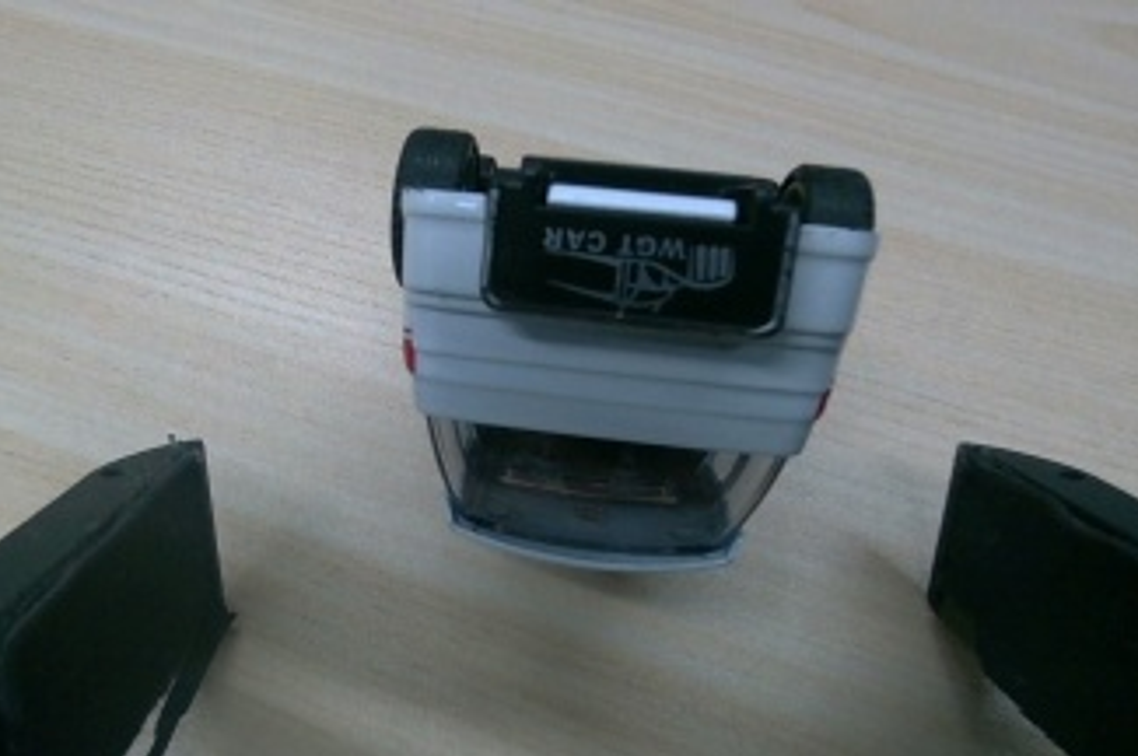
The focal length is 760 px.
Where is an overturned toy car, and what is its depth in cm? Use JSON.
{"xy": [632, 358], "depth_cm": 5.7}
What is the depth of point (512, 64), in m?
0.15
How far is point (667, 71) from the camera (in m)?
0.14
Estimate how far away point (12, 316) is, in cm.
12.1
